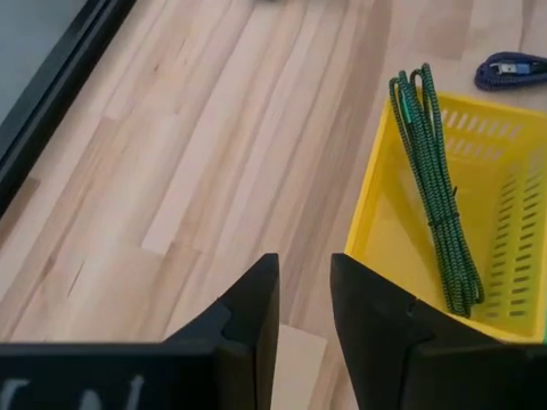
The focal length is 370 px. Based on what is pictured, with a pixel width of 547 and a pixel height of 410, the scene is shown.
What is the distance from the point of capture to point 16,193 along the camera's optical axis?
32.2cm

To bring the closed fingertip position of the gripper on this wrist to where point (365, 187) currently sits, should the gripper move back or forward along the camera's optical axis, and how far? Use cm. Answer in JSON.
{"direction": "forward", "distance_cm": 12.2}

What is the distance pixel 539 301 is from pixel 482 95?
193 mm

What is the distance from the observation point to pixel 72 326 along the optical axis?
0.904 ft

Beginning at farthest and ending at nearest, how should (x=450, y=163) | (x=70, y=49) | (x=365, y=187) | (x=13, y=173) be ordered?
1. (x=70, y=49)
2. (x=13, y=173)
3. (x=450, y=163)
4. (x=365, y=187)

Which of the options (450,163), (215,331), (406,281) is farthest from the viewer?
(450,163)

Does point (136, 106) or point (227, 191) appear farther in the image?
point (136, 106)

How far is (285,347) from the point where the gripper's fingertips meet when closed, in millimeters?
169

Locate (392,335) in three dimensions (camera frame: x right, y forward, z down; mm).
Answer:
(21, 65, 23)

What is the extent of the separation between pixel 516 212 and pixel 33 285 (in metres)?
0.362

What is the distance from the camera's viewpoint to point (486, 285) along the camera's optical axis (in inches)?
10.05

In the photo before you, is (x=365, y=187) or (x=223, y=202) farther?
(x=223, y=202)

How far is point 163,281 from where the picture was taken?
0.927 feet

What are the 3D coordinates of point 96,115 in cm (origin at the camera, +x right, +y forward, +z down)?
(-16.7, 34.6, -8.4)

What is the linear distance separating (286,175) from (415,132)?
0.107 meters

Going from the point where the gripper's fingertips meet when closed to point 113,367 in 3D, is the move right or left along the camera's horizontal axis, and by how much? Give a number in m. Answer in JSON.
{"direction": "left", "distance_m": 0.025}

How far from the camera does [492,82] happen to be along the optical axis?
1.031 feet

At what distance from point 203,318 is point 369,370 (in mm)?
37

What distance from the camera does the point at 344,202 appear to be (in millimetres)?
294

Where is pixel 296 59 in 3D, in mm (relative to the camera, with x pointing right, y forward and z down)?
(22, 351, -138)

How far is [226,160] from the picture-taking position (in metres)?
0.317

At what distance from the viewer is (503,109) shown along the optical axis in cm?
24.6

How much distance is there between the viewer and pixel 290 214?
0.964 feet

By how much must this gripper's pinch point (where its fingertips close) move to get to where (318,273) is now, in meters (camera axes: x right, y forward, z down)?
(0.023, 0.165, 0.031)

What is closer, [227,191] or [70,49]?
[227,191]

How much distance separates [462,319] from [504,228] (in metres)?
0.073

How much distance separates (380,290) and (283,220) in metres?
0.214
